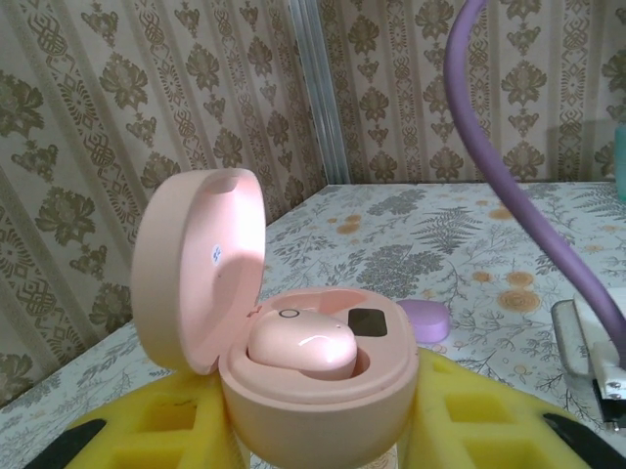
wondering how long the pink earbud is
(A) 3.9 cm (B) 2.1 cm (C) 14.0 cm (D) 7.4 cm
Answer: (B)
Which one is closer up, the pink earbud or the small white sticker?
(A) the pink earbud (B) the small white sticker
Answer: (A)
